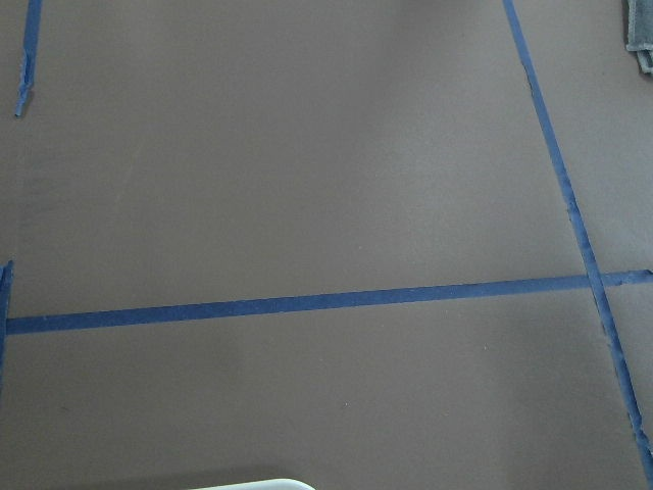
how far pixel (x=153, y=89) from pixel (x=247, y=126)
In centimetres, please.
7.4 centimetres.
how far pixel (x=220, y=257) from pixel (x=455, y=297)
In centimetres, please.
16.3 centimetres.
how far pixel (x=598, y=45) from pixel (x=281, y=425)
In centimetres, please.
42.7 centimetres.
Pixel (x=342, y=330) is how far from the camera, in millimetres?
311 millimetres.
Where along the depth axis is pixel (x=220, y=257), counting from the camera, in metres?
0.316 metres.
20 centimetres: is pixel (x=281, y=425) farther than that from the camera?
Yes.
